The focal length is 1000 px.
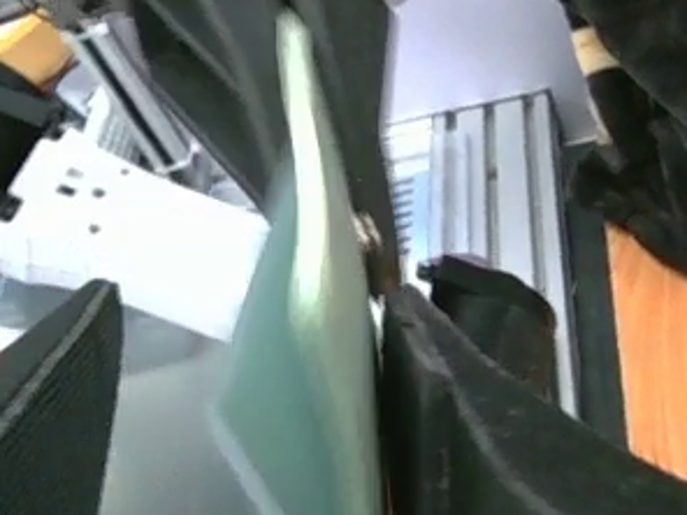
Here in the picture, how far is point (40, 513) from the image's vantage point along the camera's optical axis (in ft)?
0.342

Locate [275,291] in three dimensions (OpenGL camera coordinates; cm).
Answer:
(-0.8, -0.4, -12.0)

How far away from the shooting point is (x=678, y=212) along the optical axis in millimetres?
585

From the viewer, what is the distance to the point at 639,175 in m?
0.595

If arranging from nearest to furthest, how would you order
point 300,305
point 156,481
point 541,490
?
1. point 541,490
2. point 300,305
3. point 156,481

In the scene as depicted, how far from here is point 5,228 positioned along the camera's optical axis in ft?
1.393

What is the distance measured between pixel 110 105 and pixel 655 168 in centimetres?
39.7

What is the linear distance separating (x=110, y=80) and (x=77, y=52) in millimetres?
34

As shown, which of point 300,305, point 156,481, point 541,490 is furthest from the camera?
point 156,481

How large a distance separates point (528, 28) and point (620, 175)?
0.520 feet

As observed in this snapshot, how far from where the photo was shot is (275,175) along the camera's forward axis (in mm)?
165

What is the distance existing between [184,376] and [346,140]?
1.832ft

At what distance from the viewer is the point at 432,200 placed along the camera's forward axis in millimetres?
718

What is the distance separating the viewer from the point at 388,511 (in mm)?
131

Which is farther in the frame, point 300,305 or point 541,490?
point 300,305

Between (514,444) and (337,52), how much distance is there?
0.085m

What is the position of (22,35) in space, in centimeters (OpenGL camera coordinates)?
(-22.4, 15.4, -67.3)

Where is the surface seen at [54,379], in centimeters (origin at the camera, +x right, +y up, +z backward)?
(-3.1, -1.3, -10.8)

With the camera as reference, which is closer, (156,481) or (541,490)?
(541,490)

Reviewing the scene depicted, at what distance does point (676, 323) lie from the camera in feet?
1.923

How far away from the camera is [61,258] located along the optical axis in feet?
1.431

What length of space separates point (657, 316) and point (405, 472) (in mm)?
500
